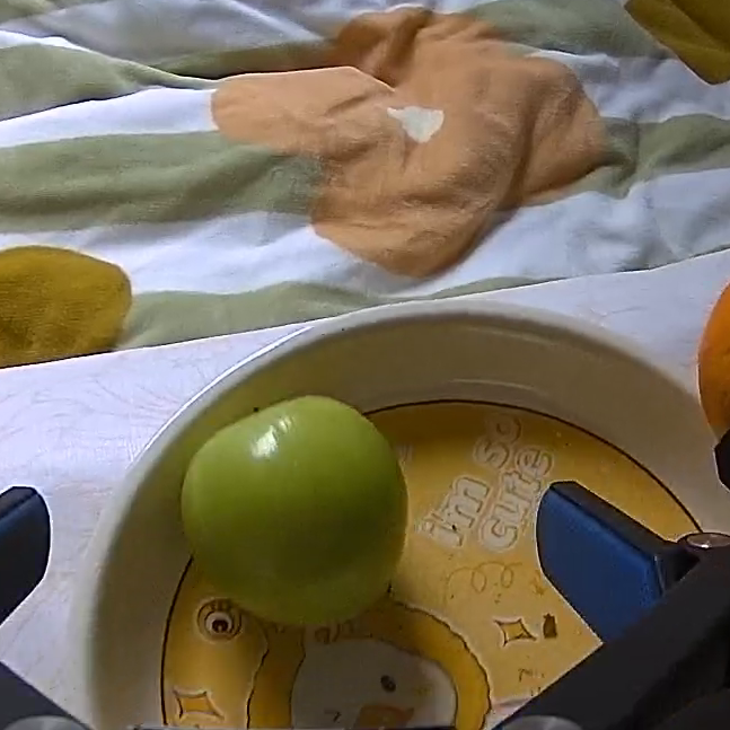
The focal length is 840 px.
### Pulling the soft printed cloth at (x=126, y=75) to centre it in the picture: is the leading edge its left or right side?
right

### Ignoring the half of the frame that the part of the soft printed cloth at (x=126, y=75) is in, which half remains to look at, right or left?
right

